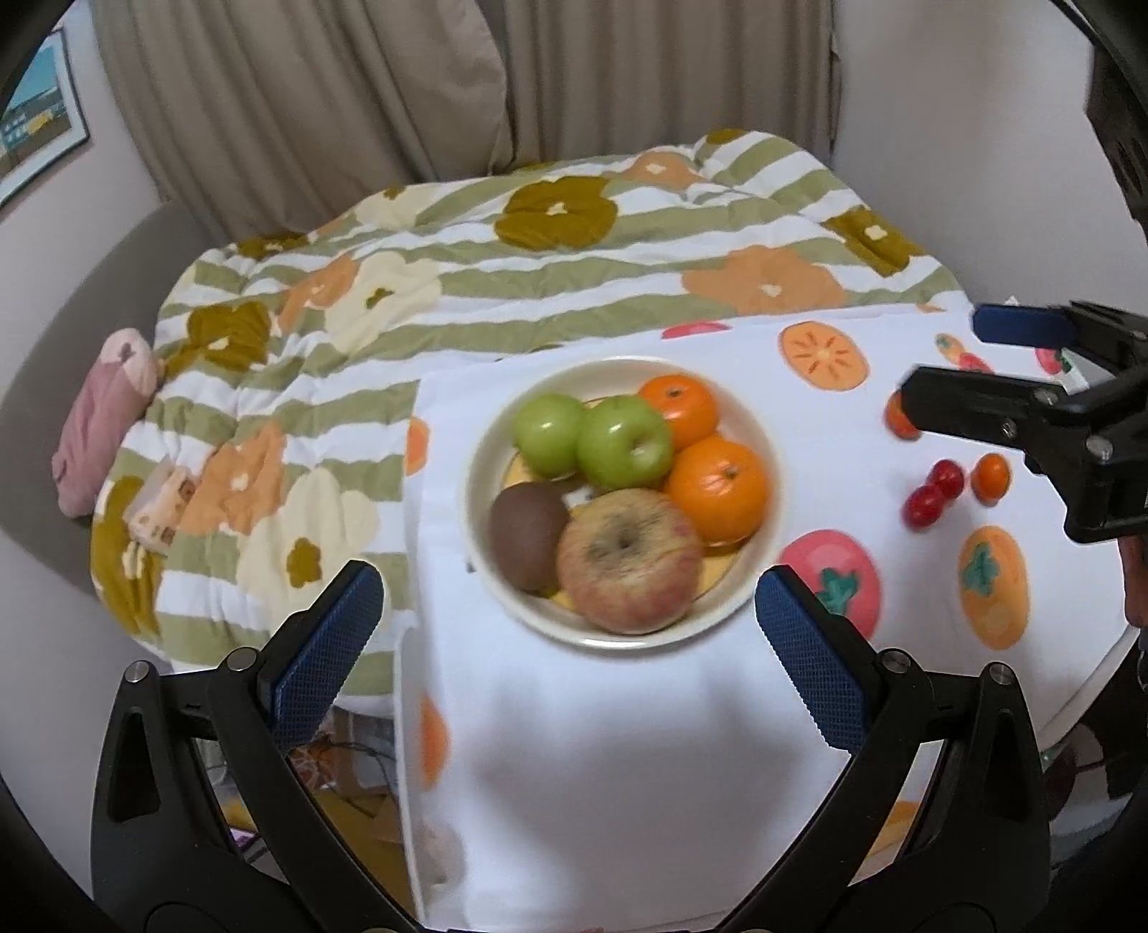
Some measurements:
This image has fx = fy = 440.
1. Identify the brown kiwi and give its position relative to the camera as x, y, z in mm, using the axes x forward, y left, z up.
(232, 23, -51)
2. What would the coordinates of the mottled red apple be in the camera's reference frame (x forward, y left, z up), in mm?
(186, -25, -52)
